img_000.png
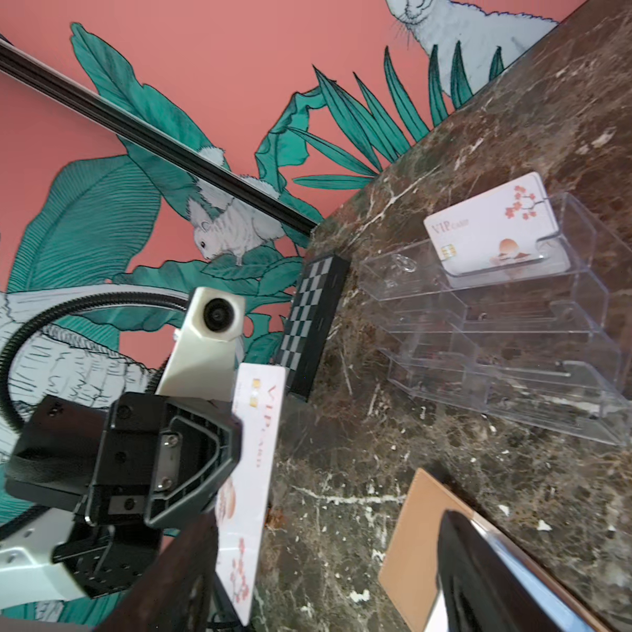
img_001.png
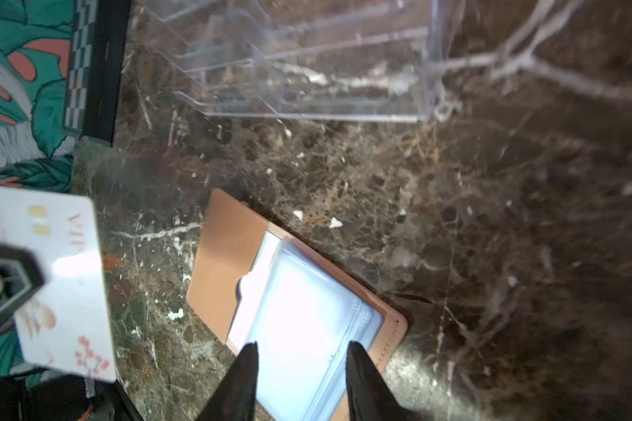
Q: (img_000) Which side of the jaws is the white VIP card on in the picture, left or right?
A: right
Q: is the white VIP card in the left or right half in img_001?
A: left
